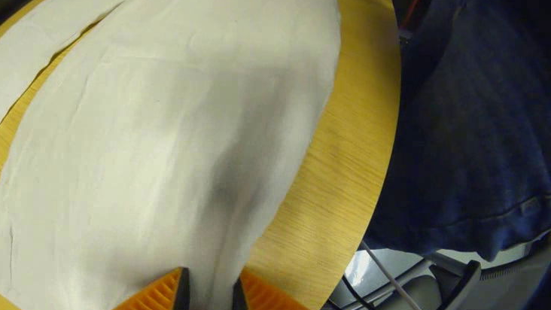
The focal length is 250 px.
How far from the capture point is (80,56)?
143 millimetres

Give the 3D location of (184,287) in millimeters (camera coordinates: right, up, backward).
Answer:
(-45, -80, -103)

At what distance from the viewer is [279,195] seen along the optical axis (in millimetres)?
149

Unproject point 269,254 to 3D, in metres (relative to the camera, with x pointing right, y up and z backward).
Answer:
(-0.001, -0.070, -0.138)

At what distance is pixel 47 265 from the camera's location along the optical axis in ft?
0.299

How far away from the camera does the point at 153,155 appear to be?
13.5cm

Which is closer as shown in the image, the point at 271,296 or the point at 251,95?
the point at 271,296

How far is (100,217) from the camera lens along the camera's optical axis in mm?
115

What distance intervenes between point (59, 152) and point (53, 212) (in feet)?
0.162

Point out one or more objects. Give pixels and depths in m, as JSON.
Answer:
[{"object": "wooden table", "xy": [341, 149], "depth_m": 0.171}]

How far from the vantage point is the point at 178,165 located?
0.137 meters

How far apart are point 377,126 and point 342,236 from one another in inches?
4.03

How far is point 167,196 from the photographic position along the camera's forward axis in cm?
13.1

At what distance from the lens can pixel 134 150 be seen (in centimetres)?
13.3

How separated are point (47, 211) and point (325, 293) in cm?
20.6

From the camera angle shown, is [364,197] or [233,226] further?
[364,197]

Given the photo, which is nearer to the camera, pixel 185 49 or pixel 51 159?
pixel 51 159

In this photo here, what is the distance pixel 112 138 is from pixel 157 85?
0.054 meters
